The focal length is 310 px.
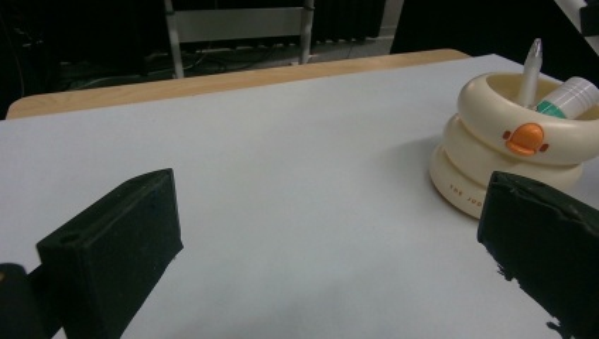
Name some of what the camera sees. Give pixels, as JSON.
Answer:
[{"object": "green band", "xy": [551, 109]}, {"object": "slim clear-tipped pen", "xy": [530, 71]}]

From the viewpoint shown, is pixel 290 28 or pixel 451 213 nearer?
pixel 451 213

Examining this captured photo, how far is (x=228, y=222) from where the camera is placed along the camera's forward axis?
0.233 metres

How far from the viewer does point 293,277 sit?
203 mm

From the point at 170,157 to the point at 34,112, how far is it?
20.9cm

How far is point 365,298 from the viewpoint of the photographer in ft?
0.642

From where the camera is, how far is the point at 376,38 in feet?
8.685

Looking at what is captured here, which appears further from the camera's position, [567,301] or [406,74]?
[406,74]

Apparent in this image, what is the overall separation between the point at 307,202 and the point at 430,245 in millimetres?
101

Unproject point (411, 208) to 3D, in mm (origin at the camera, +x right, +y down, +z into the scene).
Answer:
(97, 33, 261)

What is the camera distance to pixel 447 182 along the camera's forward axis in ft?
0.852

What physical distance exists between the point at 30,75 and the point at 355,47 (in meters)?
2.075

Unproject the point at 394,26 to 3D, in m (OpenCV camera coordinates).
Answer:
(0.853, -1.266, 2.688)

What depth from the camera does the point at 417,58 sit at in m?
0.616

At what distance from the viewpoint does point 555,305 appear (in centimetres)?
6.8

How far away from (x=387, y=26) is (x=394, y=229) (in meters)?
2.830

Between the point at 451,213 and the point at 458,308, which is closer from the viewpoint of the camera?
the point at 458,308

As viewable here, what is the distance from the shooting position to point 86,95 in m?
0.394
